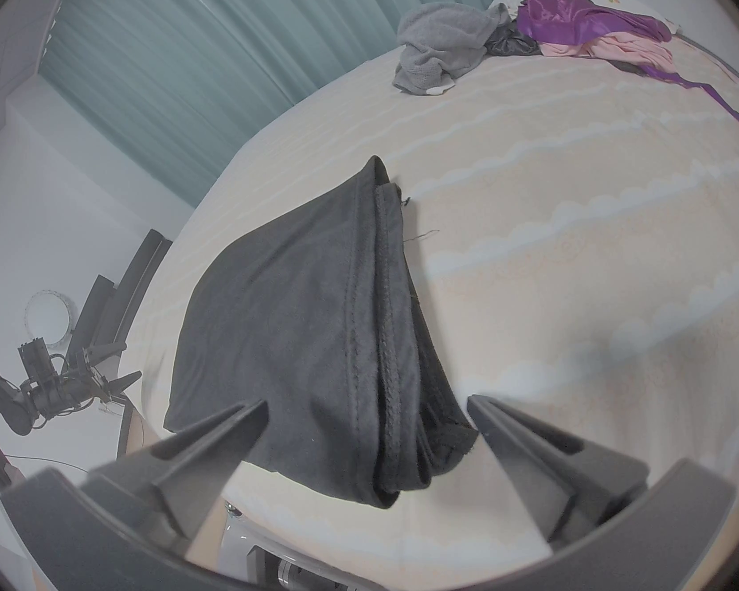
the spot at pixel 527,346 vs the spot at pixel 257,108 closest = spot at pixel 527,346
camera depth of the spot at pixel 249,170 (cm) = 57
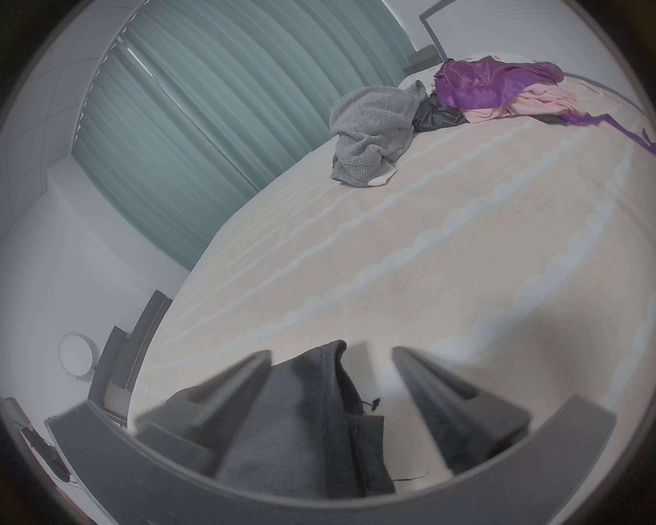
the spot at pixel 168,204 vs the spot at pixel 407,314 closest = spot at pixel 407,314
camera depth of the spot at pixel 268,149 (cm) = 122
